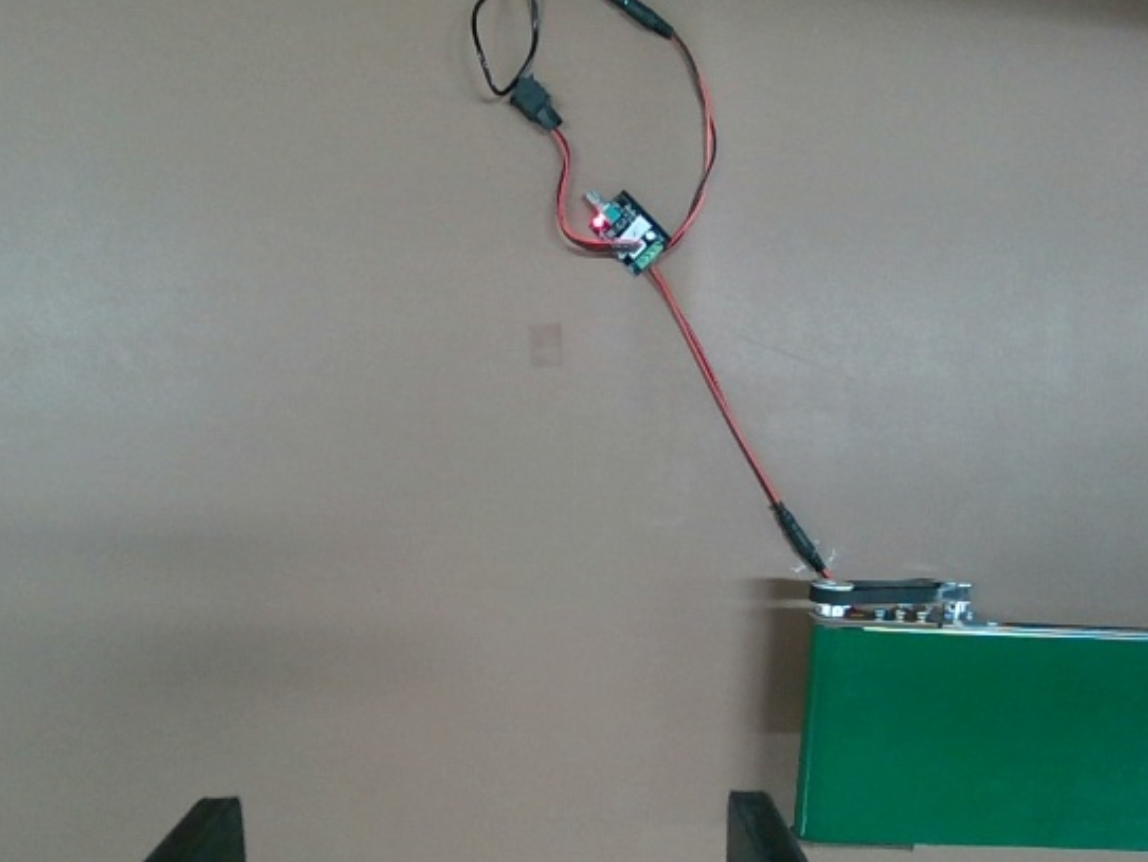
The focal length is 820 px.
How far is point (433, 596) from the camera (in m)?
0.60
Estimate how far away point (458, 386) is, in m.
0.58
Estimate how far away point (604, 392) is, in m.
0.58
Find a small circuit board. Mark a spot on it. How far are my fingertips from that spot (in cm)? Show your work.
Where the fingertips would meet: pixel (491, 813), depth ≈ 16.4 cm
Small circuit board: pixel (617, 219), depth ≈ 56.2 cm
Forward = object depth - fingertip depth = 56.2 - 16.4 = 39.8 cm
Right of the fingertips ≈ 6.2 cm
Down from the fingertips ≈ -25.7 cm
Total distance = √(forward² + right² + down²) = √(39.8² + 6.2² + (-25.7)²) = 47.8 cm
